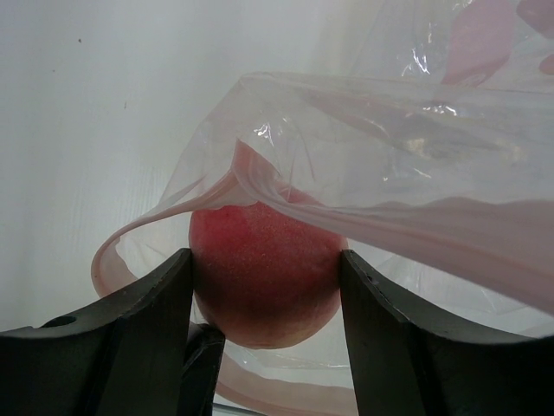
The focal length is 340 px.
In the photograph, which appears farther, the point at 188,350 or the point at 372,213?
the point at 372,213

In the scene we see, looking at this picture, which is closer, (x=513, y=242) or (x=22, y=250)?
(x=513, y=242)

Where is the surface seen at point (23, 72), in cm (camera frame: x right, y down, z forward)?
(-25.9, -14.1, 34.2)

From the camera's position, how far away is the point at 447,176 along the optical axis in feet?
1.057

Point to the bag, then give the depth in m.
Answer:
[415, 139], 0.321 m

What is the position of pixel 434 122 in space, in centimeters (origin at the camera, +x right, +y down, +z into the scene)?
(15.0, -8.4, 32.1)

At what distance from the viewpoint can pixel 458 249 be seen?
1.032 feet

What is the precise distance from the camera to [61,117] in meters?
0.337

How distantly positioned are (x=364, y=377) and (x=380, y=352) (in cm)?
2.1

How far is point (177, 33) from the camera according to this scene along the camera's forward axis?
0.321 metres

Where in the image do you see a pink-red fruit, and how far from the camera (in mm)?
(260, 287), 131 mm

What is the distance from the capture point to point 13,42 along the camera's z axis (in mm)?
344

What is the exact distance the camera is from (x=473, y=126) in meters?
0.321

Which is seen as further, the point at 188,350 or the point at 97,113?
the point at 97,113

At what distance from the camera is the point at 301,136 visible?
12.90 inches

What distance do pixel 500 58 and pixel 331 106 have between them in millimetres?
158

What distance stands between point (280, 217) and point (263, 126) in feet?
0.679

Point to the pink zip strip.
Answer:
(168,211)

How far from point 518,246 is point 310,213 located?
0.888 ft

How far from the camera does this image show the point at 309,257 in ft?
0.445
